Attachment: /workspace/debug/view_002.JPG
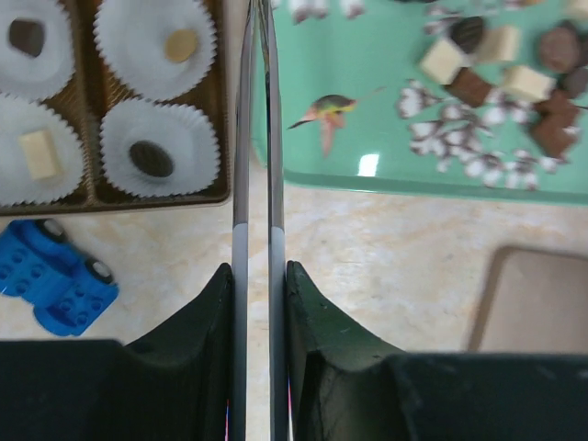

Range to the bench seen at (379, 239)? 35.4cm.
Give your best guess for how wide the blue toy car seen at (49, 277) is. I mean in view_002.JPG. 5.1cm.
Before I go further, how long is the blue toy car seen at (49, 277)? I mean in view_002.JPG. 9.3cm.
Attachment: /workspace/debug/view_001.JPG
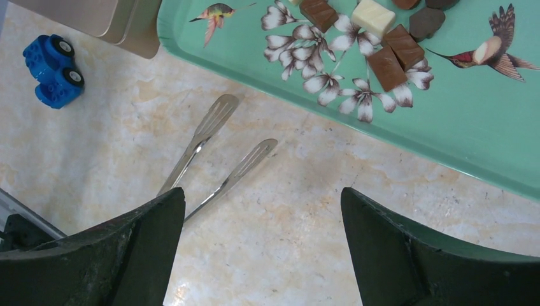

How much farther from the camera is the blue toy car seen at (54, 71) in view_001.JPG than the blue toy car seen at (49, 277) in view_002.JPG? 8.1cm.
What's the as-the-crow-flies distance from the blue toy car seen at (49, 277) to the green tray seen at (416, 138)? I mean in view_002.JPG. 31.2cm.
